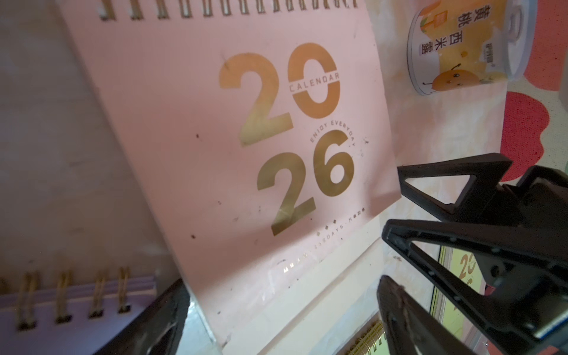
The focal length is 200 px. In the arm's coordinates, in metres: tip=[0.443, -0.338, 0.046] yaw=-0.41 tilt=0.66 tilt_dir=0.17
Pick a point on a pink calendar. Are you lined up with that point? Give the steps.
Pink calendar: pixel (239, 90)
Spot straight below the gripper: (270, 275)
Gap right in the image ≈ -0.016 m
Gap up in the image ≈ 0.084 m
Image right, in the arm's axes = (cos(yaw), sin(yaw)) = (cos(-0.41), sin(-0.41)) = (0.917, -0.399)
Image up, in the arm's axes = (-sin(yaw), cos(yaw)) = (0.399, 0.917)
Move = gap right * image right + gap up * image up = -0.016 * (0.917, -0.399) + 0.084 * (0.399, 0.917) = (0.019, 0.083) m
Target = tip + move = (0.443, -0.338) + (0.019, 0.083) = (0.462, -0.255) m
Distance to move = sqrt(0.019^2 + 0.083^2) = 0.085 m
Lined up (within 0.02 m)? 0.085 >= 0.02, so no
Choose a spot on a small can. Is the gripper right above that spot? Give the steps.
Small can: pixel (470, 38)
Spot straight below the gripper: (270, 275)
Gap right in the image ≈ 0.154 m
Gap up in the image ≈ 0.135 m
Image right, in the arm's axes = (cos(yaw), sin(yaw)) = (cos(-0.41), sin(-0.41)) = (0.917, -0.399)
Image up, in the arm's axes = (-sin(yaw), cos(yaw)) = (0.399, 0.917)
Move = gap right * image right + gap up * image up = 0.154 * (0.917, -0.399) + 0.135 * (0.399, 0.917) = (0.195, 0.062) m
Target = tip + move = (0.443, -0.338) + (0.195, 0.062) = (0.638, -0.276) m
Distance to move = sqrt(0.195^2 + 0.062^2) = 0.205 m
Lined up (within 0.02 m)? 0.205 >= 0.02, so no
